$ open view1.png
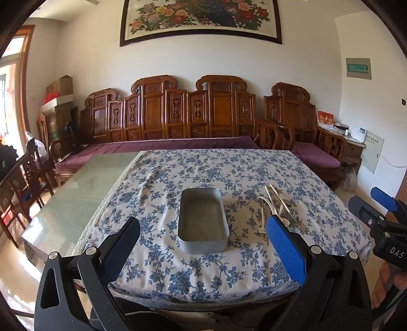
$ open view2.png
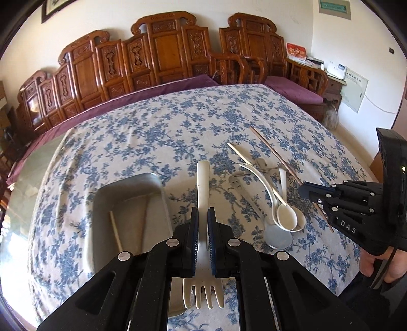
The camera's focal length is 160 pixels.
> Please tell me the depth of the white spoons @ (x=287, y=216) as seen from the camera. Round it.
0.2 m
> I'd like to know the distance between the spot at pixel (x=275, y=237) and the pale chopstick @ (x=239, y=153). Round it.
0.2 m
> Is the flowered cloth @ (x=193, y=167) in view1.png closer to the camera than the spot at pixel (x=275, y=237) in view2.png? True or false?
false
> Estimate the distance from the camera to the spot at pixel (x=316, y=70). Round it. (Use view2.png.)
0.8 m
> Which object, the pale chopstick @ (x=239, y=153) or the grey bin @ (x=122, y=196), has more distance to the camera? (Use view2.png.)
the pale chopstick
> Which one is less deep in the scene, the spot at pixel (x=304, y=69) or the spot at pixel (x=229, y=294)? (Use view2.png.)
the spot at pixel (x=229, y=294)
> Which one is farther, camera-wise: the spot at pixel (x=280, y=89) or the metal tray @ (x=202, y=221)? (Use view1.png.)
the spot at pixel (x=280, y=89)
